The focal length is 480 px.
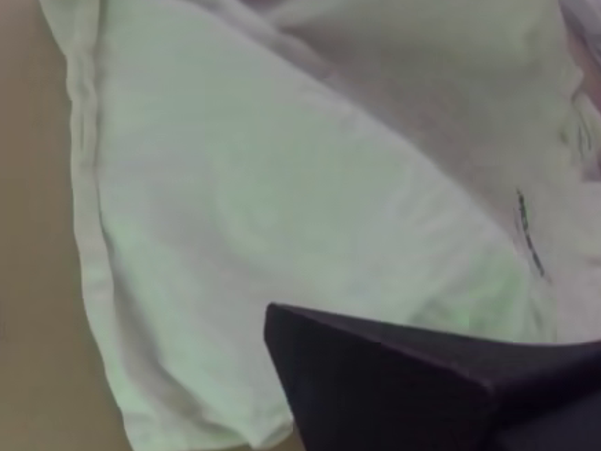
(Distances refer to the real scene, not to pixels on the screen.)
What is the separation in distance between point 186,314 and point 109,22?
8.52 inches

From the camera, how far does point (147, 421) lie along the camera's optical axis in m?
0.233

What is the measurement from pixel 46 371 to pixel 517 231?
1.213ft

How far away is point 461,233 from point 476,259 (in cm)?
1.7

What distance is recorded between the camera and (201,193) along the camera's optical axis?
26.1cm

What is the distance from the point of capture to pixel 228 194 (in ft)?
0.856

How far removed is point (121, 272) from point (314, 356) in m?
0.179

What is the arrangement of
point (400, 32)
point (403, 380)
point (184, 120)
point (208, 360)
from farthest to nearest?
point (400, 32) → point (184, 120) → point (208, 360) → point (403, 380)

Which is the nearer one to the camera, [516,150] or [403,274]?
[403,274]

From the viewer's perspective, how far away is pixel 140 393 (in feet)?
0.778

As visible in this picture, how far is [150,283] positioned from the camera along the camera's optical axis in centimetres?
24.5

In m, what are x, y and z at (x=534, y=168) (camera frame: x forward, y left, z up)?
(0.423, -0.235, 0.048)

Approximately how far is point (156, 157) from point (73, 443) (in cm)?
17.4

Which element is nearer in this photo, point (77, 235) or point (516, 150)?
point (77, 235)

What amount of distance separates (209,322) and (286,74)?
14.8 cm

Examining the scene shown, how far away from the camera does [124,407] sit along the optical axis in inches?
9.10

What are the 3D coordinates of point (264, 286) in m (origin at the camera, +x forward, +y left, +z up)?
(0.252, 0.018, -0.032)

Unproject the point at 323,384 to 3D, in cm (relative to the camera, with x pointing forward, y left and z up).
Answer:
(9.1, -0.6, -3.1)

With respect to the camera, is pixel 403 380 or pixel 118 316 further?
pixel 118 316

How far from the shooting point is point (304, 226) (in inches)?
10.10

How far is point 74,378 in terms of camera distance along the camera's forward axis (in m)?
0.230

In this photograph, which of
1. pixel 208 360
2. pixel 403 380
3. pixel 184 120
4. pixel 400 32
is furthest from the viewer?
pixel 400 32

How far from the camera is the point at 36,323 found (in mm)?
229
